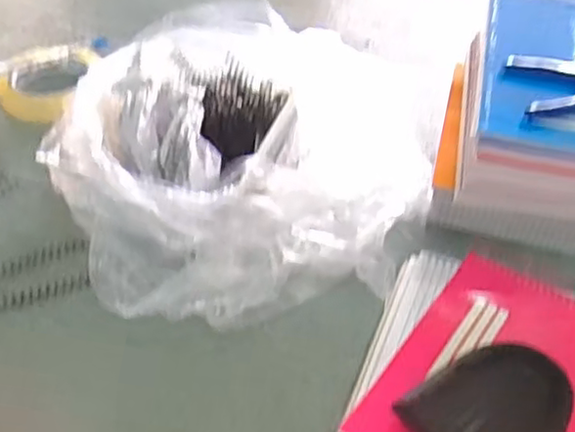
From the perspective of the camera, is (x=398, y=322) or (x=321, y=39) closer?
(x=398, y=322)

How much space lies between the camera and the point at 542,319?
477 mm

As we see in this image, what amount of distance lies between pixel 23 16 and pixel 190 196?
1.521 feet

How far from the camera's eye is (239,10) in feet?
2.240

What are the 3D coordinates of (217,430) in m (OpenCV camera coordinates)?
(-0.047, 0.148, 0.446)

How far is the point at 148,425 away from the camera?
0.447 meters

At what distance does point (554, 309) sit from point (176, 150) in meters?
0.329

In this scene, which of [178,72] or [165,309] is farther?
[178,72]

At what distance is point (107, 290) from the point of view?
53.3 cm

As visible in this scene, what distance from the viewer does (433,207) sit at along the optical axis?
576 mm

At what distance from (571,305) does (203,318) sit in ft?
0.937

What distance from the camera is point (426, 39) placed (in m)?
0.865

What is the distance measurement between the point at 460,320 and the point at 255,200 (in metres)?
0.186

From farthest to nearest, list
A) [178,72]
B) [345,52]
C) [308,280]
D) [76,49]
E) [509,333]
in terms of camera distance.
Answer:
1. [76,49]
2. [178,72]
3. [345,52]
4. [308,280]
5. [509,333]

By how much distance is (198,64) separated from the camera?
70.7 centimetres

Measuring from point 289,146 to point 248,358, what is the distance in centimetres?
23.1

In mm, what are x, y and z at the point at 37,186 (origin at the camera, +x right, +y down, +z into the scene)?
(-226, -24, 642)

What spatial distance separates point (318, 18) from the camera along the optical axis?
2.977 feet

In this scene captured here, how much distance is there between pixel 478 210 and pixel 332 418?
0.751 feet

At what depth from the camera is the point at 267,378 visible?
477mm

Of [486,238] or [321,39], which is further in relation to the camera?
[321,39]

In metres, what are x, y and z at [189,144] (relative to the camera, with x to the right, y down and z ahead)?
(-0.078, -0.056, 0.560)

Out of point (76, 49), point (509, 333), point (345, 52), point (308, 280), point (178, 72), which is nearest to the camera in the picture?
point (509, 333)
